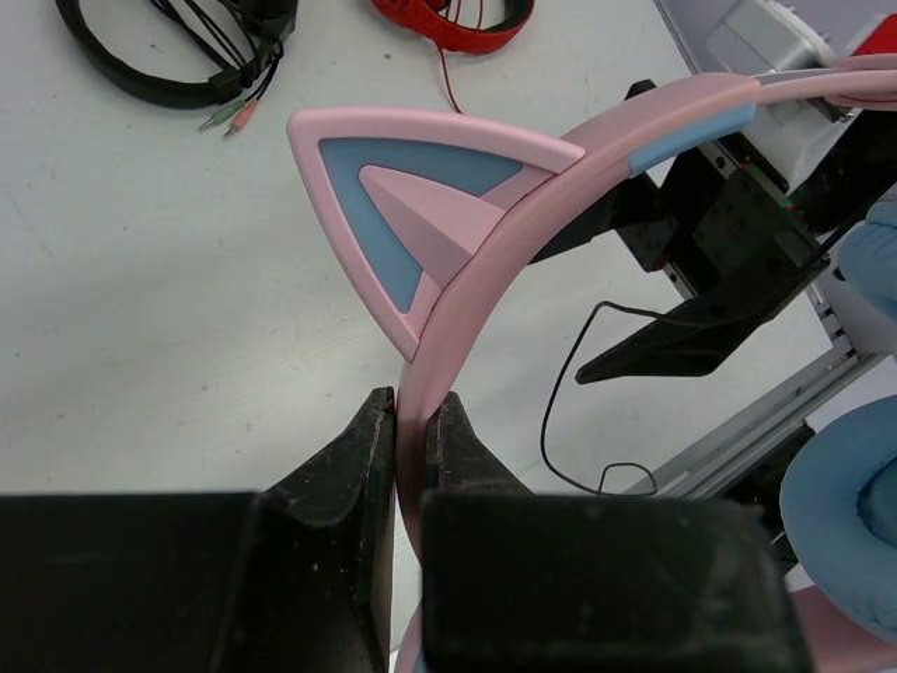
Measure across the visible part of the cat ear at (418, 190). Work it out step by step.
True size ≈ 3.8 cm
Edges: (322, 109), (481, 243)
Apparent size = √((481 − 322)² + (243 − 109)²) = 208 px
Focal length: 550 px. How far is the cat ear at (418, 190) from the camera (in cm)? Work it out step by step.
Depth = focal length × true size / apparent size = 550 × 3.8 / 208 = 10.0 cm
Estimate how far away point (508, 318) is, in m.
0.522
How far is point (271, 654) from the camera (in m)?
0.045
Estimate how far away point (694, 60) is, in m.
0.707
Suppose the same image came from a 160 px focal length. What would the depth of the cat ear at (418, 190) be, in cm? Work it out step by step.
Depth = focal length × true size / apparent size = 160 × 3.8 / 208 = 2.9 cm
